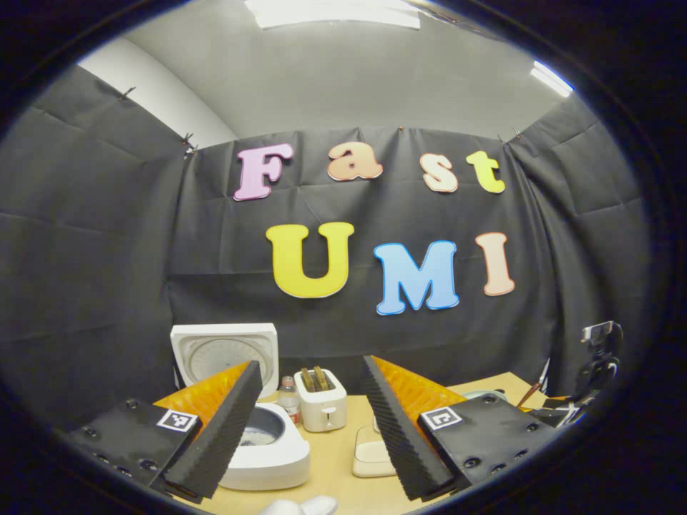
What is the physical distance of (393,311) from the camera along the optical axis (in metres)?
0.895

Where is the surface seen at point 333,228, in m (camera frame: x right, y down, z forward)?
(-0.041, -0.135, 0.930)

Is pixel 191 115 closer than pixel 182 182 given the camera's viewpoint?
No

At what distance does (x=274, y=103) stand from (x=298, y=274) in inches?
90.23

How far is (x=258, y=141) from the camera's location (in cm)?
106.4

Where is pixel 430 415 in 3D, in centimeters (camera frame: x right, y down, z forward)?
(4.0, 7.3, 6.9)

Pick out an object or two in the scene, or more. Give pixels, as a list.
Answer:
- white rice cooker (273, 458)

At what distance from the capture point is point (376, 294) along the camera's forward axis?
0.909m

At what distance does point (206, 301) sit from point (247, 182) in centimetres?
68.6

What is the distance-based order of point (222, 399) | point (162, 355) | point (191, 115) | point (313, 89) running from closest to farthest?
1. point (222, 399)
2. point (162, 355)
3. point (191, 115)
4. point (313, 89)

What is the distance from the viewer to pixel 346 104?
77.43 inches

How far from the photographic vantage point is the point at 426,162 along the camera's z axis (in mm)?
1016

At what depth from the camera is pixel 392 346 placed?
875mm

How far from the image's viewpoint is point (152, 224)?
79.0cm

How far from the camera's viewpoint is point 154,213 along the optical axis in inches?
31.57

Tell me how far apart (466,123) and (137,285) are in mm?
3369

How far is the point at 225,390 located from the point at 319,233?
0.880 metres

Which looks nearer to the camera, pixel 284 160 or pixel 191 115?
pixel 284 160
